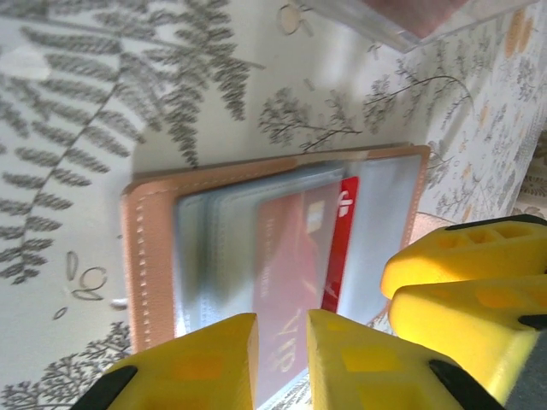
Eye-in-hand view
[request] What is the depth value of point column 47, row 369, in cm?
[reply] 7.8 centimeters.
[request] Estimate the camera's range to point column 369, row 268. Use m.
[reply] 0.165 meters.
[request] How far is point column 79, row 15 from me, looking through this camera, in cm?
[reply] 6.1 centimeters.
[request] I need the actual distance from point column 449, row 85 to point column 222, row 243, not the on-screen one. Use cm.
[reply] 18.0 centimeters.
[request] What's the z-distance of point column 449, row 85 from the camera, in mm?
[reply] 198 millimeters.
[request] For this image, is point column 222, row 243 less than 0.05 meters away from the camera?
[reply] No.
